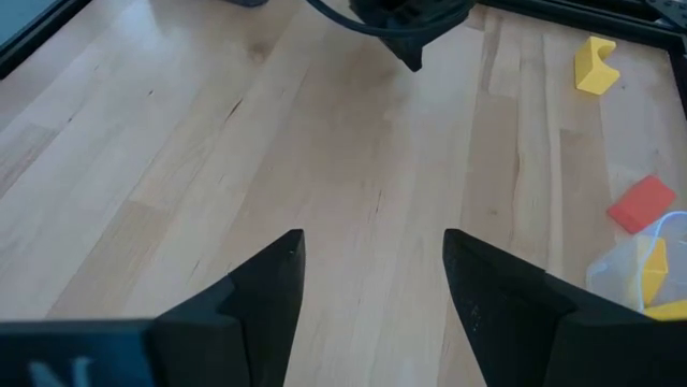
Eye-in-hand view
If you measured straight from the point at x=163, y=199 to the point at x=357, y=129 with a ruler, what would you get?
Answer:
19cm
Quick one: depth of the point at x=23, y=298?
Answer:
25cm
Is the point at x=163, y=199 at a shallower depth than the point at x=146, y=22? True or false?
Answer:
true
